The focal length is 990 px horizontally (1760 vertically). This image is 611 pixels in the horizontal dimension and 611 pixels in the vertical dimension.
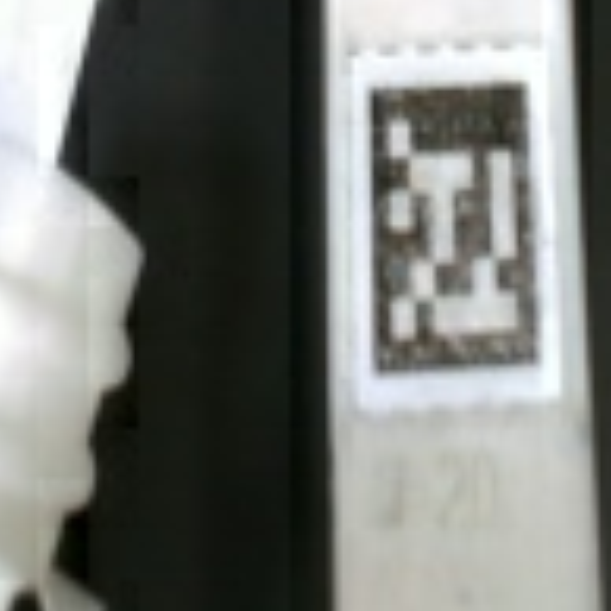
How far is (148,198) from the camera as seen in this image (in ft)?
0.49

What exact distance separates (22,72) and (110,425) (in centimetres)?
3.2

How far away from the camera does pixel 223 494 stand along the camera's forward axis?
145 millimetres

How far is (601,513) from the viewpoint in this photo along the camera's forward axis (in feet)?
0.48

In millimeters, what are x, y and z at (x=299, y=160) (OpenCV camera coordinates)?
(-1, -12, 150)

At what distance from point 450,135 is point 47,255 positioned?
0.166ft

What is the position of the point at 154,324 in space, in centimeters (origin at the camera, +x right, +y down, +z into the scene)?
(-2.2, 0.1, 14.7)

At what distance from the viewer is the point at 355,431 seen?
119 millimetres

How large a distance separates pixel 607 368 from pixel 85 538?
0.253ft

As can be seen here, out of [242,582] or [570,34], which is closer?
[570,34]

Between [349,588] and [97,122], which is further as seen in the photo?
[97,122]

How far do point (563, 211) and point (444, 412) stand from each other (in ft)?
0.07

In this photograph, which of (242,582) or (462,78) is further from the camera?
(242,582)

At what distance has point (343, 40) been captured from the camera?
124 mm

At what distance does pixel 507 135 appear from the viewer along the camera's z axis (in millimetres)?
121

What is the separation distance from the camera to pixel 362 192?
0.399ft

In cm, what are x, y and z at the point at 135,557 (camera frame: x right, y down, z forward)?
(-2.4, 2.0, 14.4)

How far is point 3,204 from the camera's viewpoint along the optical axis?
128mm

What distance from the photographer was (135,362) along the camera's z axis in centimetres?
14.7

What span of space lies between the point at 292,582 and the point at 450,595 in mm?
34
